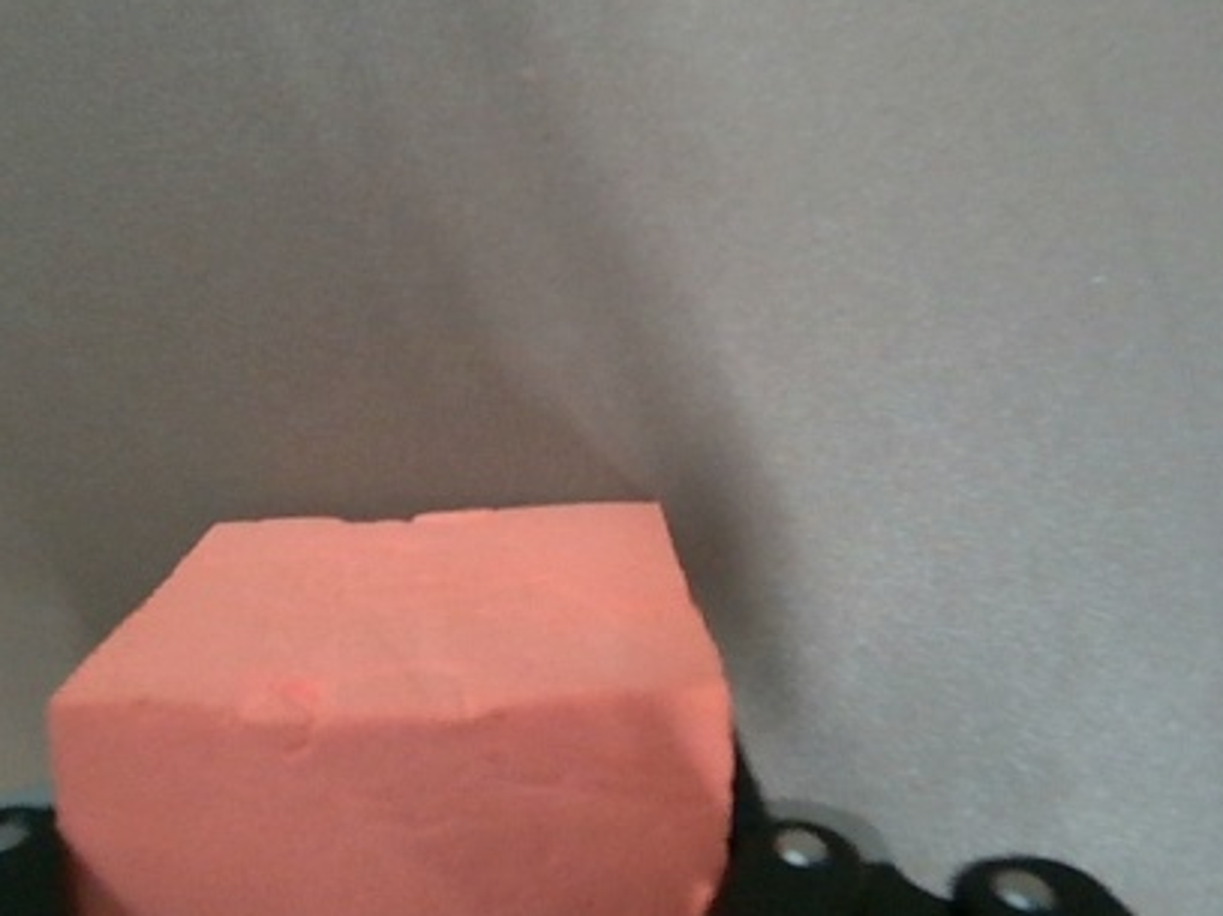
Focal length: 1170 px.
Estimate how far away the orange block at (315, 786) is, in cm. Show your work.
Physical span ≈ 6.2 cm
Endpoints: (59, 799), (731, 766)
Span in the image = √((731 - 59)² + (799 - 766)²) = 673 px
Distance = focal length · physical span / span in the image = 1170 · 6.2 / 673 = 10.8 cm
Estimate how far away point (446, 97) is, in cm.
15.8
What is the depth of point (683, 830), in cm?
10.7
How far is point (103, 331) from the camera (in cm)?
16.4
